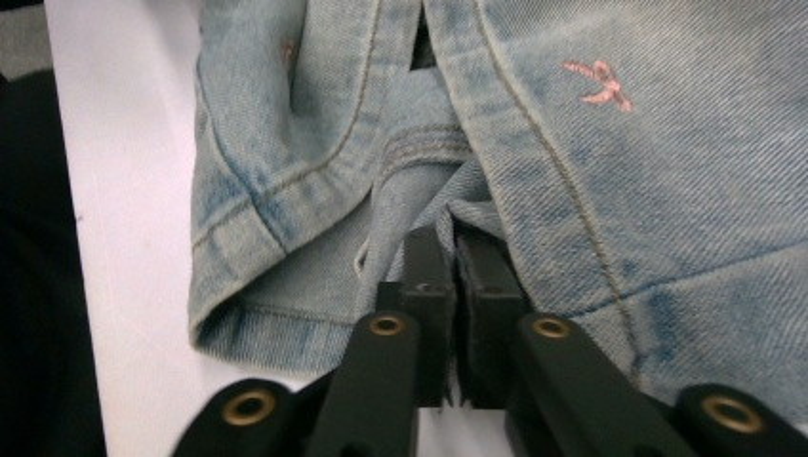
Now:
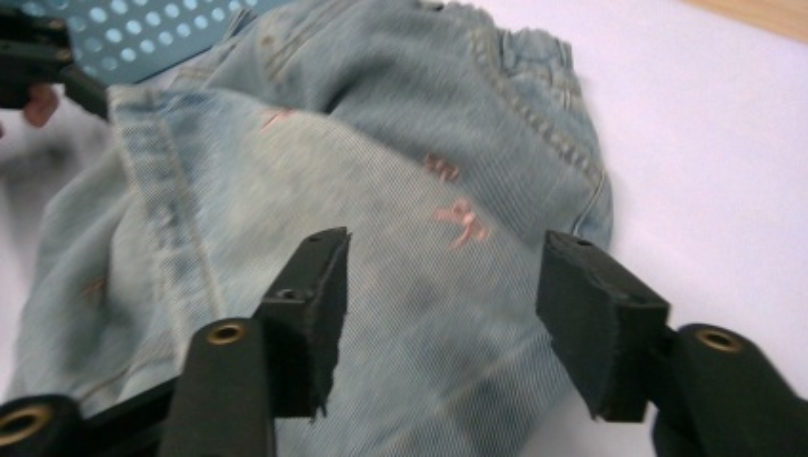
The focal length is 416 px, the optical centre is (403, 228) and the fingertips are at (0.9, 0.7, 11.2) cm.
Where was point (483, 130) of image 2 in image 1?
out of view
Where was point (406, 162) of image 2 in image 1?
out of view
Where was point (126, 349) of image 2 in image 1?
[315, 144]
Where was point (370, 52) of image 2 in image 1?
out of view
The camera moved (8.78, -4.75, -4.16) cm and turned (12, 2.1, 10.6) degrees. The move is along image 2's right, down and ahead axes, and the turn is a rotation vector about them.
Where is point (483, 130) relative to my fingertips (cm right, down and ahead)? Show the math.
In image 1: out of view, so can't triangulate
Depth ≈ 19.1 cm
Right of the camera = (x − centre x) × depth ÷ focal length = (483 − 403) × 19.1 ÷ 416 = 3.7 cm
Down from the camera = (y − centre y) × depth ÷ focal length = (130 − 228) × 19.1 ÷ 416 = -4.5 cm
Offset = (right, down, depth) − fingertips = (3.7, -4.5, 19.1) − (0.9, 0.7, 11.2) = (2.8, -5.2, 7.9) cm
Would closing now pinch that exact spot? no
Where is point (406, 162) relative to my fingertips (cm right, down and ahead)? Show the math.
In image 1: out of view, so can't triangulate
Depth ≈ 17.5 cm
Right of the camera = (x − centre x) × depth ÷ focal length = (406 − 403) × 17.5 ÷ 416 = 0.1 cm
Down from the camera = (y − centre y) × depth ÷ focal length = (162 − 228) × 17.5 ÷ 416 = -2.8 cm
Offset = (right, down, depth) − fingertips = (0.1, -2.8, 17.5) − (0.9, 0.7, 11.2) = (-0.8, -3.5, 6.3) cm
Would closing now pinch that exact spot? no
